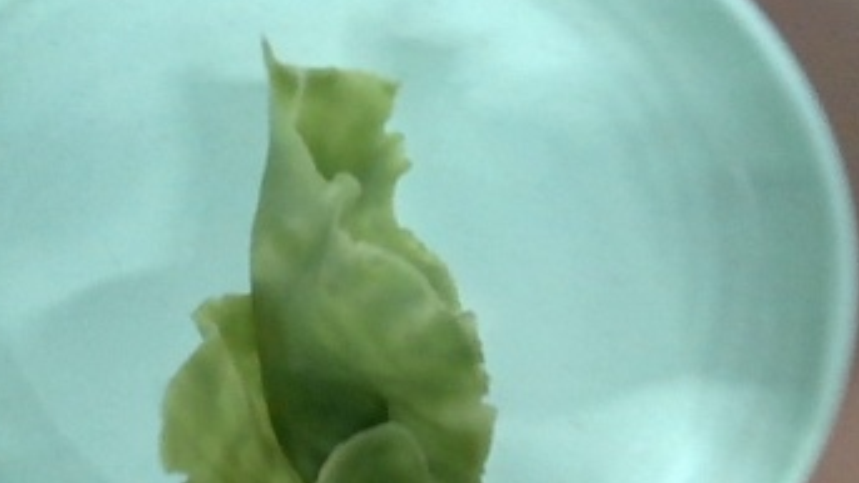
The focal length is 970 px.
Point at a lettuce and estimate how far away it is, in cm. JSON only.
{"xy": [326, 414], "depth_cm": 12.7}
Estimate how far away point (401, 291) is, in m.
0.127
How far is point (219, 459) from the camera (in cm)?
12.5
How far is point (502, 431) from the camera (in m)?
0.203
